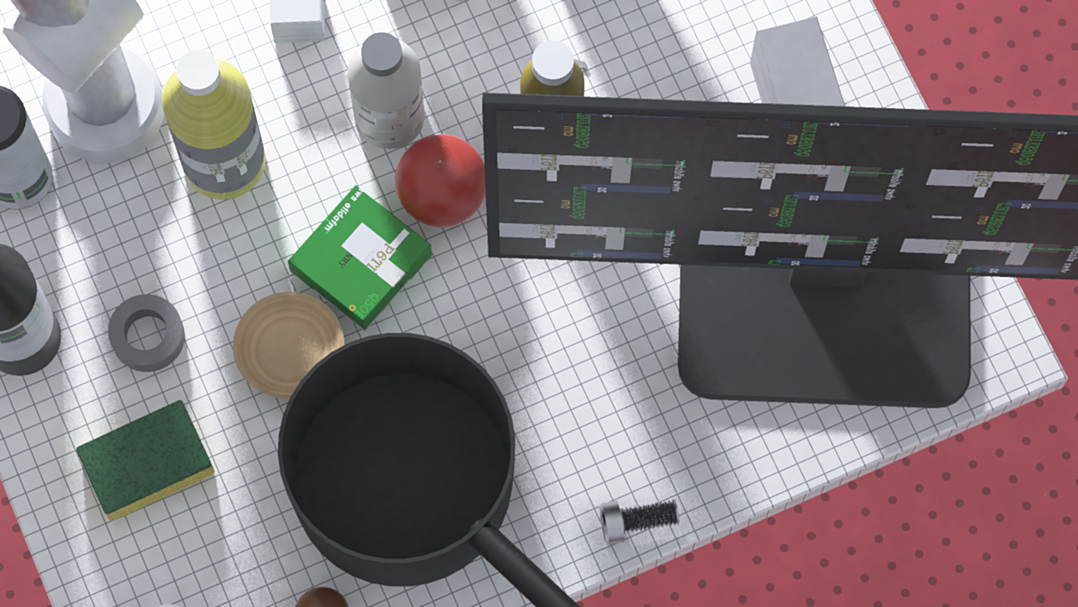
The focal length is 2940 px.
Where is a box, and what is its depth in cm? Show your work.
Pixel: (359, 257)
Edges: (324, 298), (395, 217)
Size in the image = √((395 − 324)² + (298 − 217)²) = 108 px
Actual size ≈ 8.2 cm
Distance = focal length × actual size ÷ size in the image = 2940 × 8.2 ÷ 108 = 223.2 cm
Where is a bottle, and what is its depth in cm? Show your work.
Pixel: (214, 125)
Edges: (171, 137), (255, 111)
Size in the image = √((255 − 171)² + (137 − 111)²) = 88 px
Actual size ≈ 6.4 cm
Distance = focal length × actual size ÷ size in the image = 2940 × 6.4 ÷ 88 = 213.8 cm
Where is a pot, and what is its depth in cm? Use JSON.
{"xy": [405, 464], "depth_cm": 218.5}
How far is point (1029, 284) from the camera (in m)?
3.061
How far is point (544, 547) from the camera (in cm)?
217.2
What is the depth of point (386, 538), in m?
2.169
